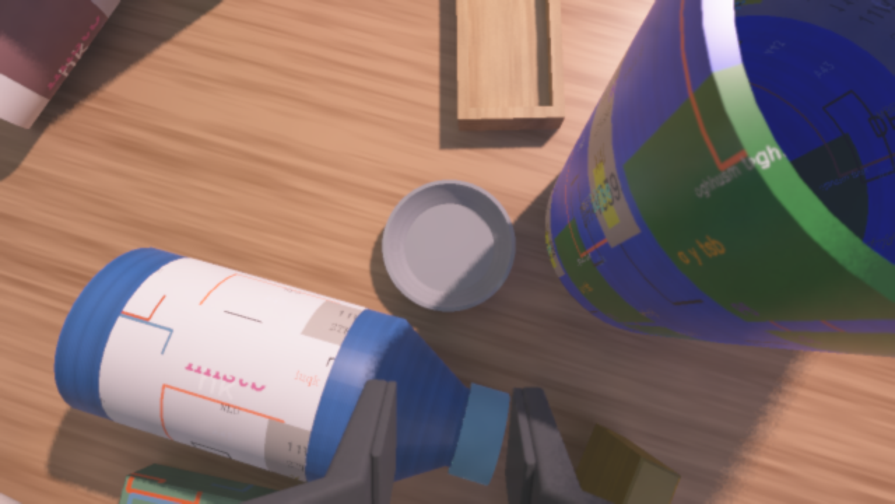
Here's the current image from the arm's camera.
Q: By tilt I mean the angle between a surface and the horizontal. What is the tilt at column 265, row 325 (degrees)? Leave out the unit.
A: 34
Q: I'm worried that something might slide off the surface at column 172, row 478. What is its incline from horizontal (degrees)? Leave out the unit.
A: 89
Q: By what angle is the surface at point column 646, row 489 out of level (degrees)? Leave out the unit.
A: 0
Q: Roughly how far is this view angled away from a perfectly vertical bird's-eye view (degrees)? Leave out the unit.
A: 9
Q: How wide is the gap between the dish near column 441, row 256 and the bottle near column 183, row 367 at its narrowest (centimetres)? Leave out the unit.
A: 1
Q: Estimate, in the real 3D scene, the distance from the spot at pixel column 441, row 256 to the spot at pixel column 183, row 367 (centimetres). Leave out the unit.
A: 10
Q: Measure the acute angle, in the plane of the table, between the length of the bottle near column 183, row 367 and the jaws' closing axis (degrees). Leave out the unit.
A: 13
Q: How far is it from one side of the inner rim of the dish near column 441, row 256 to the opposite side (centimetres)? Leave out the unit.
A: 5
